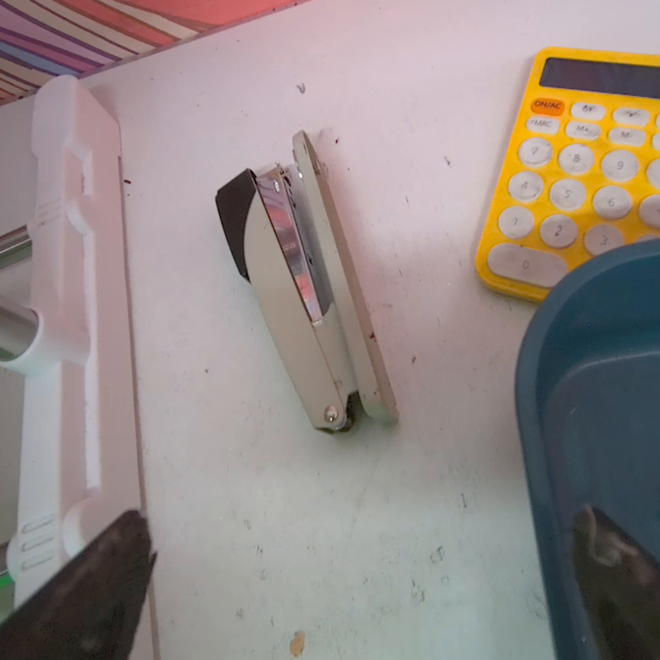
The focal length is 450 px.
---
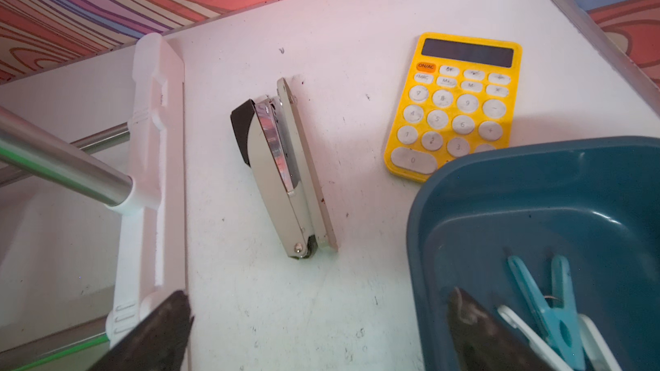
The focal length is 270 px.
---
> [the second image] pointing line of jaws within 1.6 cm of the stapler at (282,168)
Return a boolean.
False
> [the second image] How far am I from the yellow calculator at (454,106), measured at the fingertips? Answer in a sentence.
I estimate 19.8 cm.
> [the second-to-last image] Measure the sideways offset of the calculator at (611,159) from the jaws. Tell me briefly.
12.3 cm right or so.
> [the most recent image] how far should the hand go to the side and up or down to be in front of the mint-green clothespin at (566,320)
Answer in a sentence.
It needs 14.1 cm right and 6.1 cm down.
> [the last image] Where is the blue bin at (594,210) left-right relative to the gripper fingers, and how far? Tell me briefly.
Roughly 18.5 cm right.
